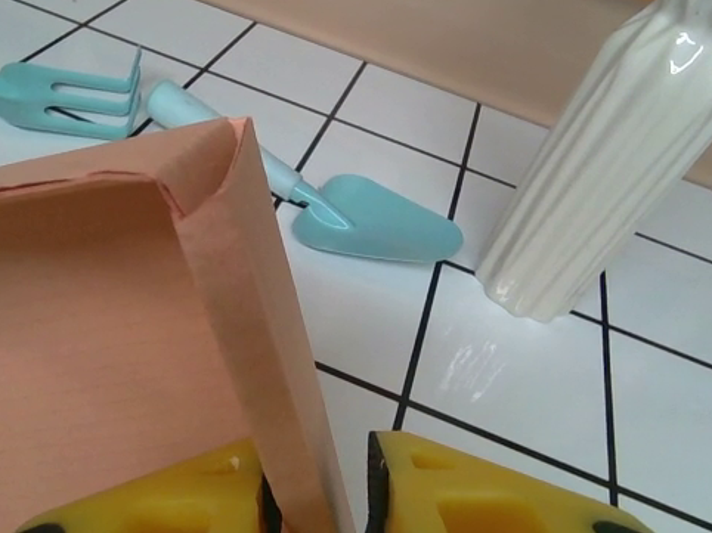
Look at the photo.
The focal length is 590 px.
is the trowel at (352, 217) on the gripper's right side
Format: JSON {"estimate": true}
Compute the depth of the paper box at (70, 324) in camera coordinates. Answer in millimeters. Format: JSON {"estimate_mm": 112}
For the gripper to line up with the paper box at (70, 324), what vertical move in the end effector's frame is needed, in millimeters? Format: JSON Count down as positive. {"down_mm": -9}
